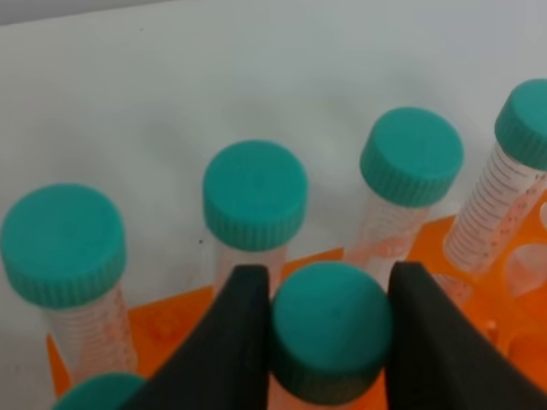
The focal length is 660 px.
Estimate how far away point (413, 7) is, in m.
0.357
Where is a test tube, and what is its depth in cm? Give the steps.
Pixel: (330, 350)
Edges: (271, 336), (390, 336)
Apparent span = 390 - 271 = 119 px
True span ~ 1.9 cm
Depth = focal length * true span / apparent span = 660 * 1.9 / 119 = 10.5 cm
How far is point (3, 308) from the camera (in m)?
0.229
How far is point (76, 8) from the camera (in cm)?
33.4
